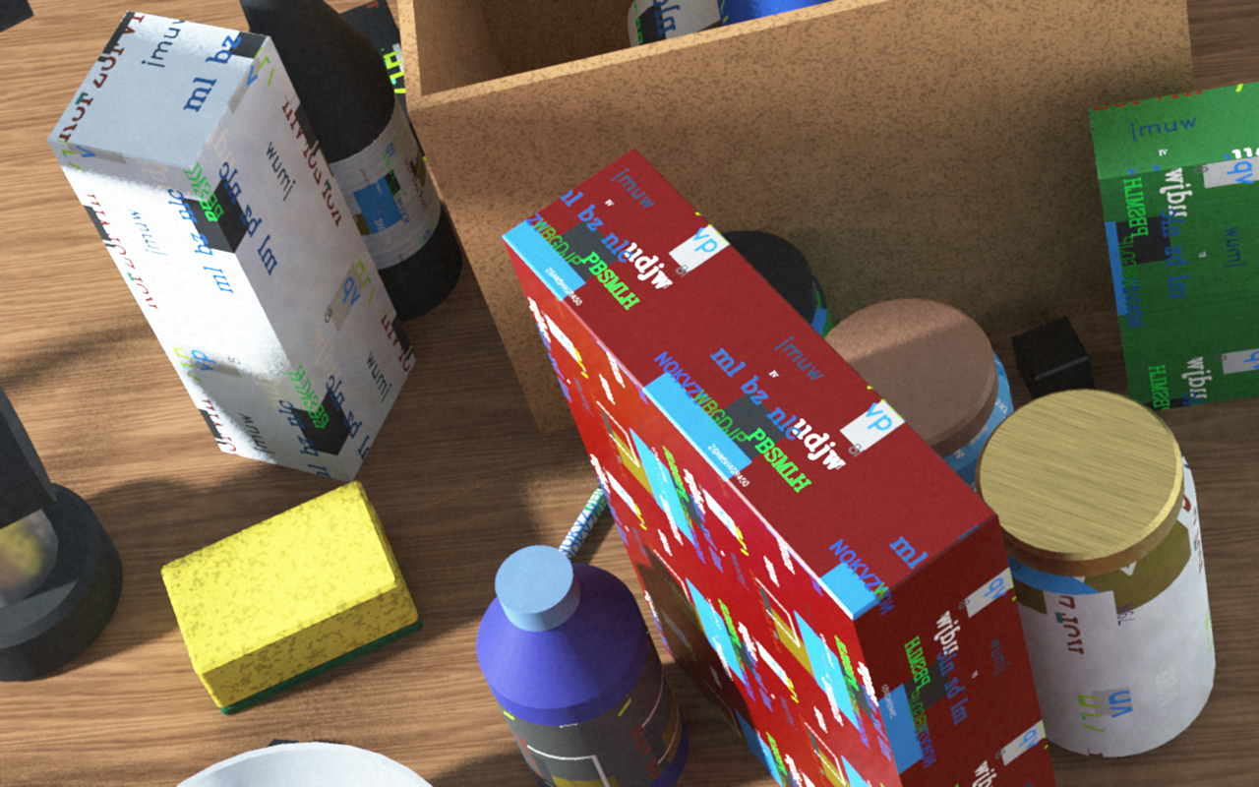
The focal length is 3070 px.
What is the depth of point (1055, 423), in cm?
112.2
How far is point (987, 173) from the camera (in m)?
1.247
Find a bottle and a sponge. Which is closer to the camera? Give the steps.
Bottle: pixel (579, 676), depth: about 115.8 cm
Sponge: pixel (290, 598), depth: about 128.4 cm
Compare the depths: 115.8 < 128.4
Closer: bottle
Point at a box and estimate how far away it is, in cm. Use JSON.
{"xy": [779, 506], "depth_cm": 96.2}
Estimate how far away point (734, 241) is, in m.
1.247
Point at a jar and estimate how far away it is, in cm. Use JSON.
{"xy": [1103, 568], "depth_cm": 109.3}
